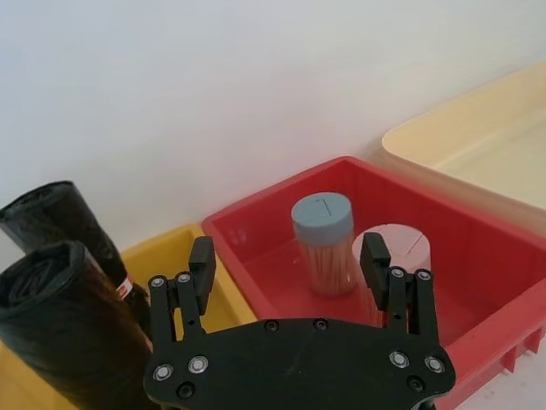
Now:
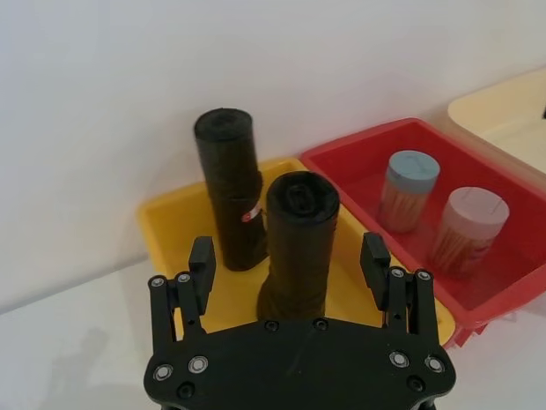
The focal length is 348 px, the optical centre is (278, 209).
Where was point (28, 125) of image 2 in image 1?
out of view
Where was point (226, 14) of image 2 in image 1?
[42, 80]
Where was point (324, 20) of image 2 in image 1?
[177, 69]
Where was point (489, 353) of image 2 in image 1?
out of view
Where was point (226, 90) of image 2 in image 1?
[78, 161]
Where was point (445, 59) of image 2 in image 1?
[361, 88]
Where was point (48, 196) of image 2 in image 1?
out of view
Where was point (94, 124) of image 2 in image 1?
out of view
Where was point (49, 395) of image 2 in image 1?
out of view
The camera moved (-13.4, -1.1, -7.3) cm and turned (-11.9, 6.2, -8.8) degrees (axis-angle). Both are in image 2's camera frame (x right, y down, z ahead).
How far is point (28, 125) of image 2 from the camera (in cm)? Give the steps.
Same point in image 1: out of view, so can't triangulate
Estimated depth ≈ 25.9 cm
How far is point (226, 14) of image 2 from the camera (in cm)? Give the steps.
Same point in image 1: (42, 80)
Lens distortion: small
With the camera's turn undone = (42, 80) rotated by (11.9, -6.2, 8.8) degrees = (-19, -75)
Disparity in x = -19 - 226 = -245 px
Pixels from centre = -19 - 278 = -297 px
Depth = (focal length · move right - pixels from centre · move ahead) / disparity = (348 · (-13.4) - (-297) · (-7.3)) / (-245) = (-4663.2 - 2168.1) / (-245) = -6831.3 / (-245) = 27.9 cm
